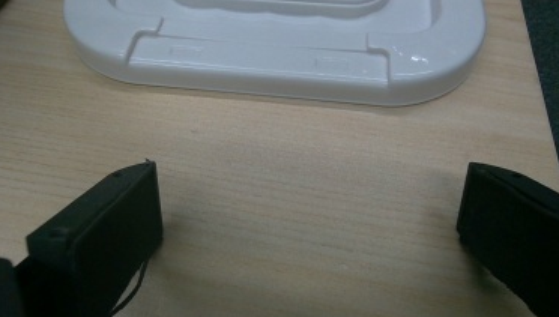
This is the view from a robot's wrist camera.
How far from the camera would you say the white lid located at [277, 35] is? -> 129 millimetres or so.
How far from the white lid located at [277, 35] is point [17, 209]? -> About 108 millimetres, straight-line.
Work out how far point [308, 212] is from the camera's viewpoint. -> Around 103 millimetres.
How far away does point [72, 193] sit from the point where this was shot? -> Depth: 106 millimetres.
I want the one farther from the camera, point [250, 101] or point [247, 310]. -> Point [250, 101], it's more distant.
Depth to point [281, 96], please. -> 123 millimetres from the camera.
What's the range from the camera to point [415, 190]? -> Point [415, 190] sits about 106 millimetres away.
